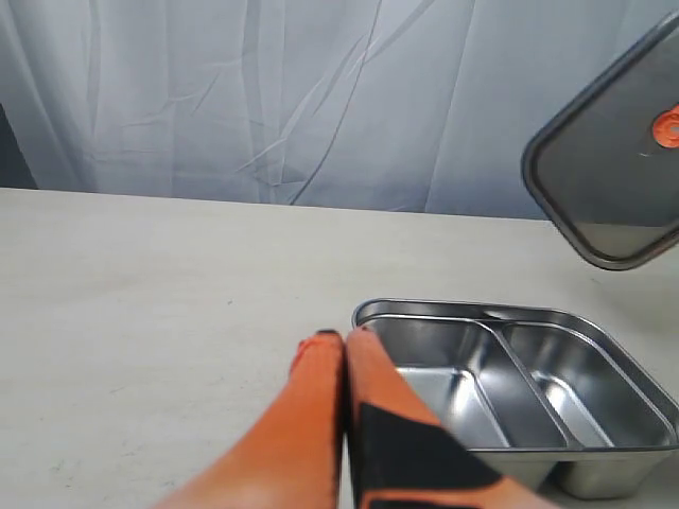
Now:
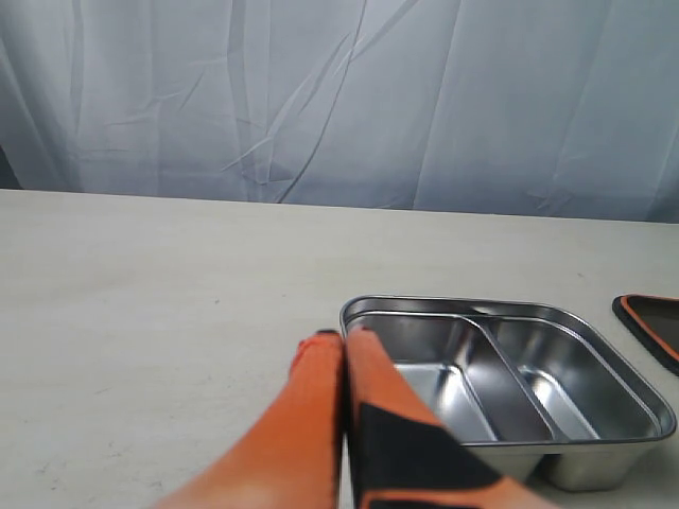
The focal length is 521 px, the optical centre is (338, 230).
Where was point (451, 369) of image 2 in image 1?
[463, 374]
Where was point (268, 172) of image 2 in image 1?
[281, 174]
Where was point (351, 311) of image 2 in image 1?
[363, 314]
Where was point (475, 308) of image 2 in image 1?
[488, 312]
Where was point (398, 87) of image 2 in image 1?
[411, 90]
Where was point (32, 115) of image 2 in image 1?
[49, 116]
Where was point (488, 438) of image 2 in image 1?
[500, 444]
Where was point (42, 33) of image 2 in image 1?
[60, 35]
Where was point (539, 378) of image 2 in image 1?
[552, 384]
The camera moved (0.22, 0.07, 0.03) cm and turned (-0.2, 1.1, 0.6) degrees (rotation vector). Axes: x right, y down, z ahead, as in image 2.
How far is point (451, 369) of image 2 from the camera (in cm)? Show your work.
Same point in image 1: (463, 374)
Lens distortion: small
Without the rotation = (463, 374) rotated by (0.2, -1.1, -0.6) degrees = (454, 370)
Shift in x = 454 - 451 = 3 px, too small to triangulate
Depth ≈ 44.8 cm
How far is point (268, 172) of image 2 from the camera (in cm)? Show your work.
Same point in image 1: (281, 174)
Lens distortion: small
Without the rotation = (281, 174) rotated by (0.2, -1.1, -0.6) degrees = (270, 173)
Shift in x = 270 - 268 = 2 px, too small to triangulate
Depth ≈ 78.8 cm
